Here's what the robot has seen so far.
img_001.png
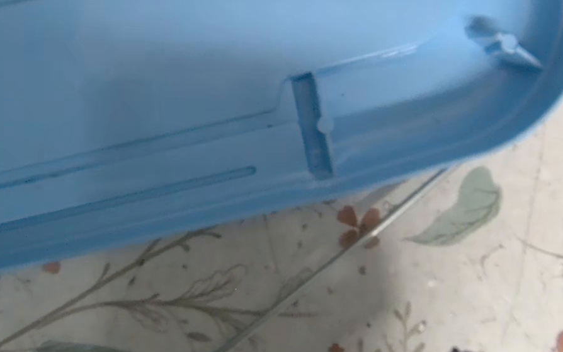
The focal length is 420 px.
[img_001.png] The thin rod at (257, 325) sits 4.7 inches from the camera.
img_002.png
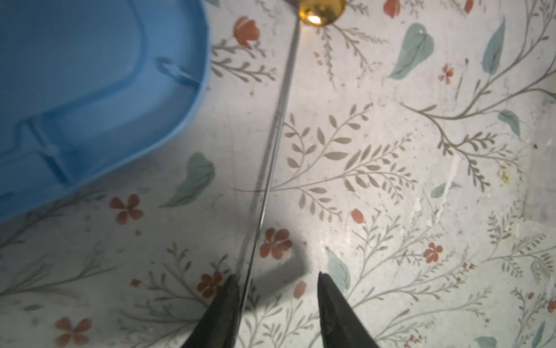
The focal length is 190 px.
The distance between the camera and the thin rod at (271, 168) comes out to 3.7 inches.
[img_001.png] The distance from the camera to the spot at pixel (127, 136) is 4.2 inches.
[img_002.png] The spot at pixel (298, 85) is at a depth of 3.7 inches.
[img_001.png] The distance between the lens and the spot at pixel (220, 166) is 4.2 inches.
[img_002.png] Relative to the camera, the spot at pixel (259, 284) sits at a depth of 4.0 inches.
